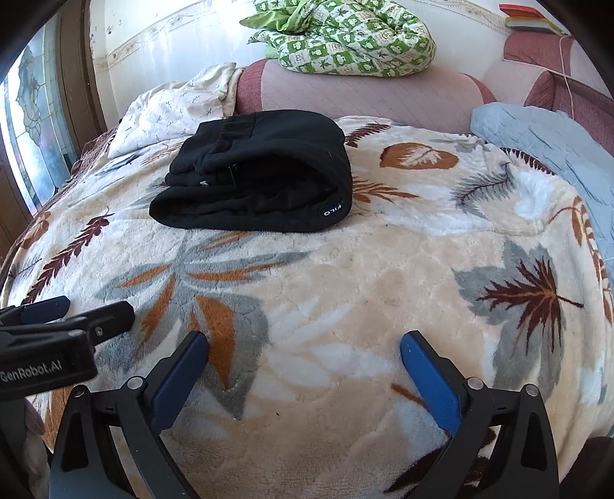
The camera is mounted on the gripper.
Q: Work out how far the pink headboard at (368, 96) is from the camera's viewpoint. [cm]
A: Around 46.1 cm.
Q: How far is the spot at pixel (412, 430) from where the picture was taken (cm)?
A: Around 7.4 cm.
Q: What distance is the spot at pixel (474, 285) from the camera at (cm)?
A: Around 12.7 cm.
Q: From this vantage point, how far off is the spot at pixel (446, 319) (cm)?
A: Around 11.2 cm.
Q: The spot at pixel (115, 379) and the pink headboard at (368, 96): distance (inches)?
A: Around 26.2 in.
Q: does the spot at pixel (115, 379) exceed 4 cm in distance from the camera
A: Yes.
